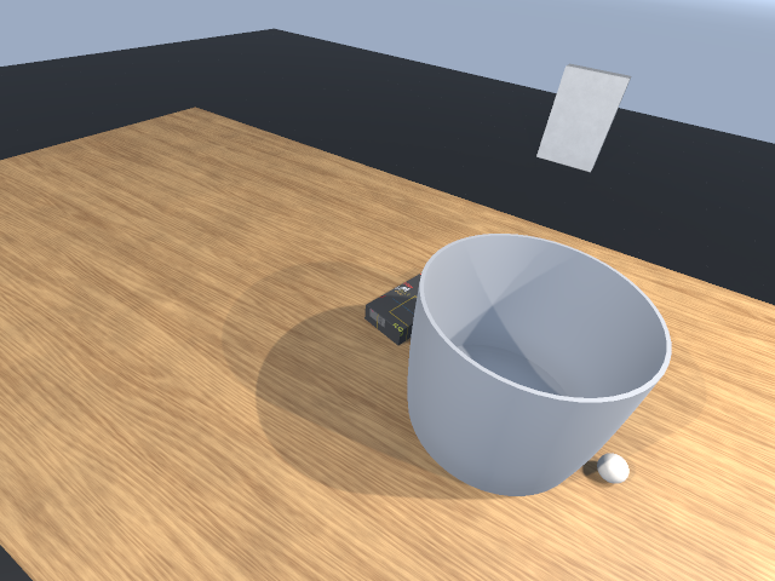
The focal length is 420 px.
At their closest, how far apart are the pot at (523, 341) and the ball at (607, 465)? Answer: 12 millimetres
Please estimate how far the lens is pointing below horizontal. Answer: 40°
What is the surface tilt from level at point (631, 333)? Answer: 89°
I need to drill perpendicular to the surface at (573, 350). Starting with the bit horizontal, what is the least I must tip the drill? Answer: 4°
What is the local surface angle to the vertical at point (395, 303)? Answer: 90°
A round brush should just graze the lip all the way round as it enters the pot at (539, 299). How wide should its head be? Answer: 204 millimetres
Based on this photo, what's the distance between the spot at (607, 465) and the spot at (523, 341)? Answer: 163 millimetres
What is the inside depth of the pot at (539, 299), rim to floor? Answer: 160 millimetres
